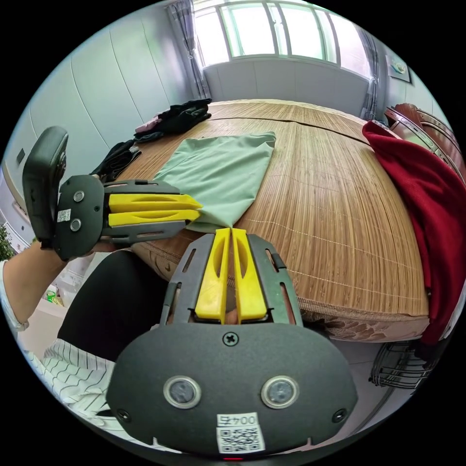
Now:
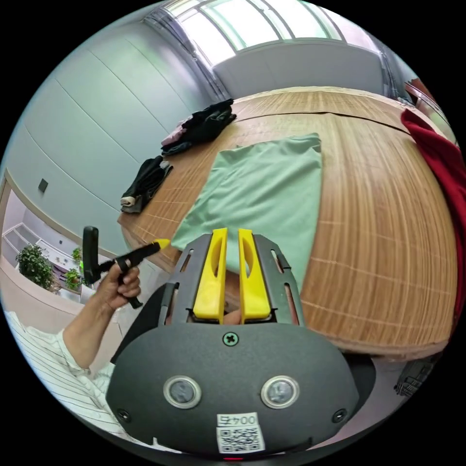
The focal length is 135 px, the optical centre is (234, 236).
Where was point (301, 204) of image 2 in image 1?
[245, 180]
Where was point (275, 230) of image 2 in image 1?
[219, 198]
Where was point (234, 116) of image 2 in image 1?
[209, 115]
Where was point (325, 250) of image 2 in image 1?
[261, 214]
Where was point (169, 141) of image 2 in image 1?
[143, 129]
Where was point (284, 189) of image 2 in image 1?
[233, 169]
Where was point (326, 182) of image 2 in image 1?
[271, 167]
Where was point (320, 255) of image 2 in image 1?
[257, 218]
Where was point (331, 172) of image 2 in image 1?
[278, 161]
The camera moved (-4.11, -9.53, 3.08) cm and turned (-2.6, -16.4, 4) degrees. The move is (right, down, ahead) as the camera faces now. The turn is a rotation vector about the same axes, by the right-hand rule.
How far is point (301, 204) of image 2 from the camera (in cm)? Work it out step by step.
Same point in image 1: (245, 180)
Lens distortion: too large to triangulate
Depth ≈ 28.1 cm
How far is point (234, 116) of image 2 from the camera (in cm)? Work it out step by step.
Same point in image 1: (209, 115)
Lens distortion: too large to triangulate
Depth ≈ 73.2 cm
